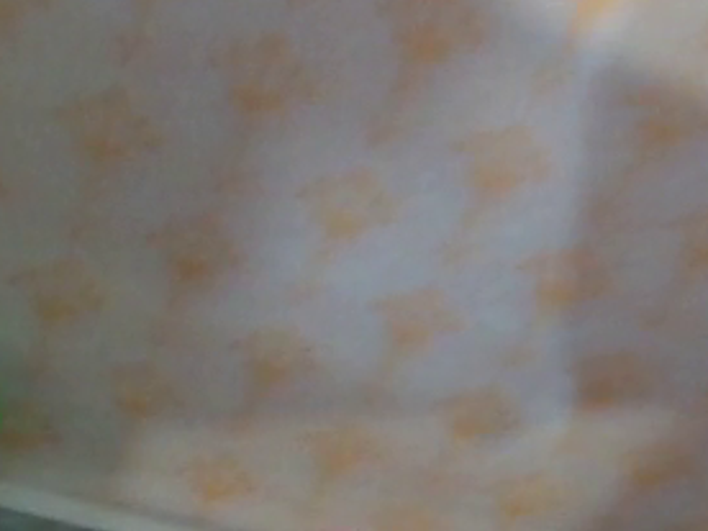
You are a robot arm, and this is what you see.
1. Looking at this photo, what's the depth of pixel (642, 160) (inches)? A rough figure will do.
About 22 in
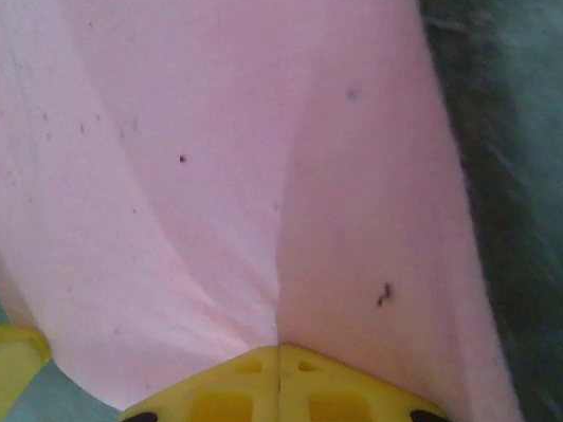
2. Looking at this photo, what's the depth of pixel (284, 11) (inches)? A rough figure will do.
About 3 in
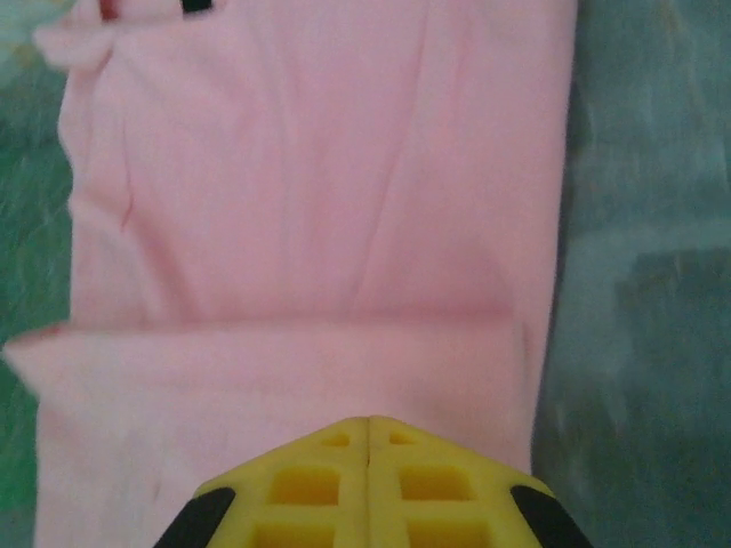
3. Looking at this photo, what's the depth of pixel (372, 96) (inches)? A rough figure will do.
About 5 in
